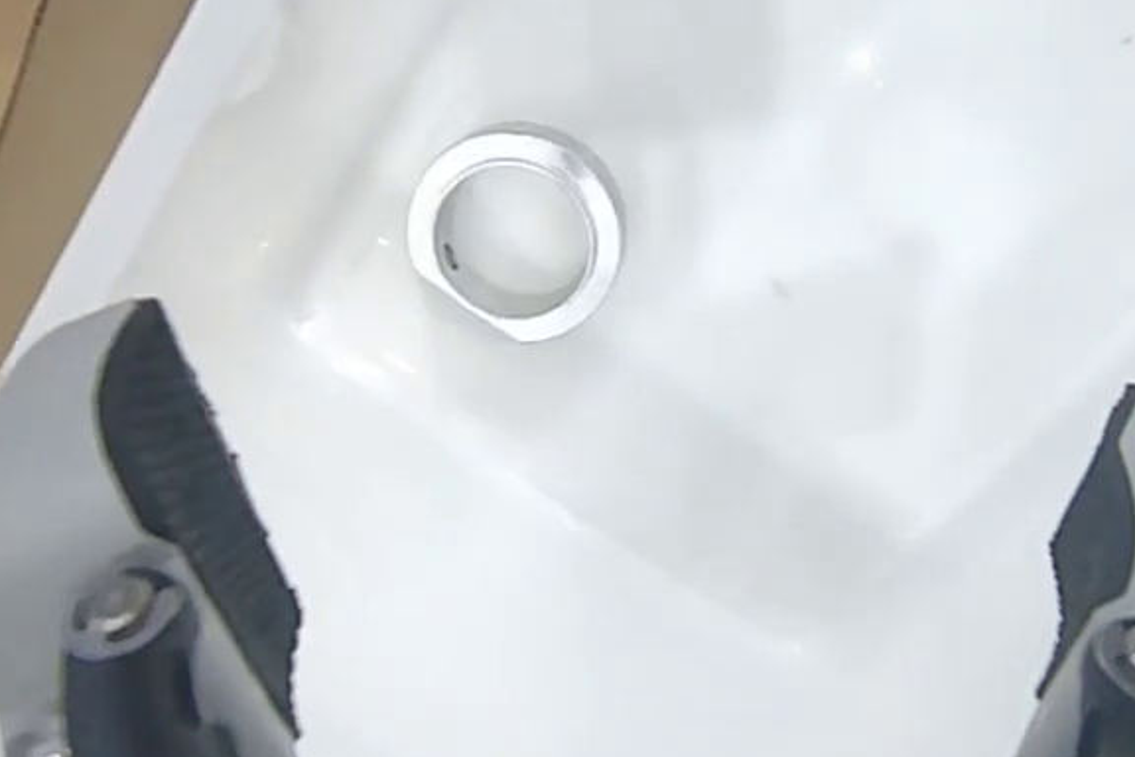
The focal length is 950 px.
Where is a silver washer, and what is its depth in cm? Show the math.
Location: (515, 148)
Endpoints: (429, 164), (611, 286)
Size in the image = sqrt((611 - 429)^2 + (286 - 164)^2) = 219 px
True size: about 4.9 cm
Distance from the camera = focal length * true size / size in the image = 950 * 4.9 / 219 = 21.3 cm
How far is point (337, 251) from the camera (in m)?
0.233
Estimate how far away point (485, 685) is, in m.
0.284
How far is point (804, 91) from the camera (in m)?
0.213
